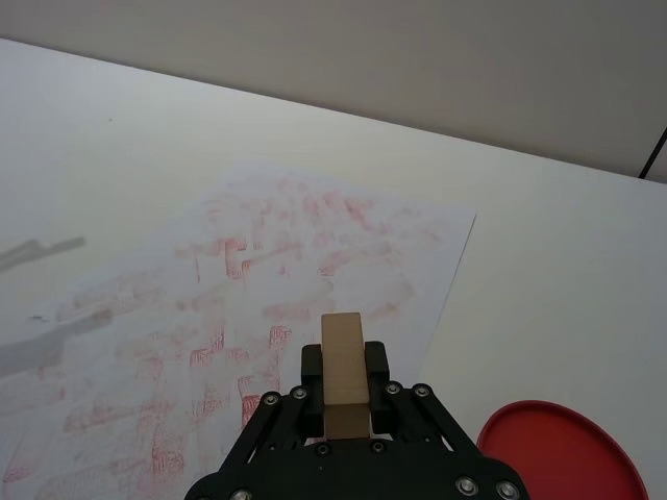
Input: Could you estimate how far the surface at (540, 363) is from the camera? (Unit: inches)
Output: 8.8
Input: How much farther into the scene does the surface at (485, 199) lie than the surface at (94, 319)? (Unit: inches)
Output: 4.0
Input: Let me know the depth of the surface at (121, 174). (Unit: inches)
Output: 14.2
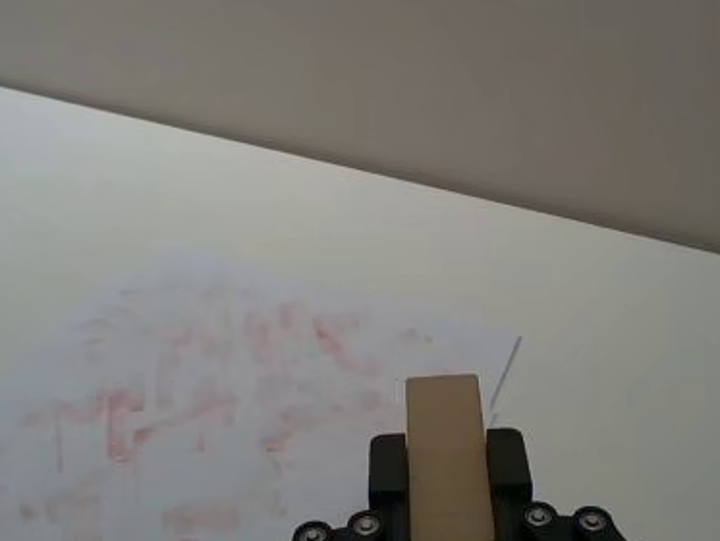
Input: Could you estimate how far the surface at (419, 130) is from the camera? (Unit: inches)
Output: 19.2
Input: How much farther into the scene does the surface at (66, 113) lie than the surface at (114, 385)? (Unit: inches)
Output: 9.3
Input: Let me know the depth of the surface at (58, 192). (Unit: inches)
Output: 19.3
